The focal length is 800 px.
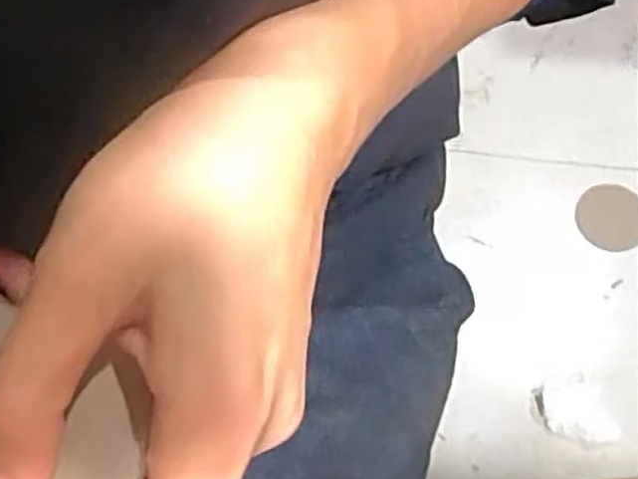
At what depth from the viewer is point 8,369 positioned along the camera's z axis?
168 millimetres

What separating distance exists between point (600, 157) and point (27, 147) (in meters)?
0.953

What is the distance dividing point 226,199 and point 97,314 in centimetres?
3.8

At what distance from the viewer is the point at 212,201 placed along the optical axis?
0.595 feet

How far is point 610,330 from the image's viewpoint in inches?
38.24

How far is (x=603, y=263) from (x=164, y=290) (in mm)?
933

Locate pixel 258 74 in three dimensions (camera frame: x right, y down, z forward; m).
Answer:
(-0.015, -0.041, 0.203)

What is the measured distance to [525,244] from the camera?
3.346 ft

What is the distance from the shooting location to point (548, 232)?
1027mm

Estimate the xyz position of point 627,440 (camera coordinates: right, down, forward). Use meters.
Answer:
(0.361, 0.236, 0.915)

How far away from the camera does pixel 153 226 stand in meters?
0.176

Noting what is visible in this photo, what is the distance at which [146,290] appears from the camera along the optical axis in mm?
172

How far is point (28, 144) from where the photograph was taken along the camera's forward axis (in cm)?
26.3

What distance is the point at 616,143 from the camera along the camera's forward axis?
1086 millimetres

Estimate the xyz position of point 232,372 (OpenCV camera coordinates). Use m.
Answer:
(-0.018, 0.029, 0.169)

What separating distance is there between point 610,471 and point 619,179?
1.264 ft

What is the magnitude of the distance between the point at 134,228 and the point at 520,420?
83.8 centimetres
